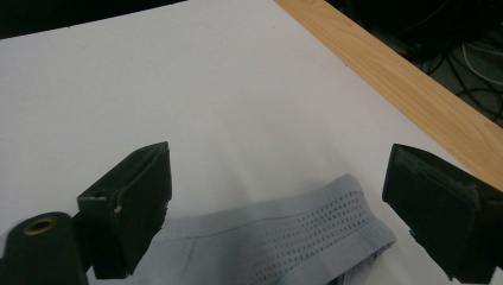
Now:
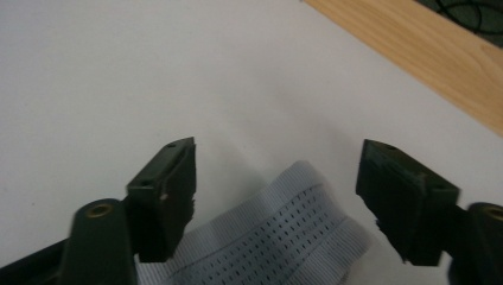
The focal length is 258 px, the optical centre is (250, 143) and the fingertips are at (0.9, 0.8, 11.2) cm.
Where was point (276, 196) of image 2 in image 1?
[303, 204]
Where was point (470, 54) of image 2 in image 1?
[475, 127]
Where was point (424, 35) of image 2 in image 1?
[439, 106]
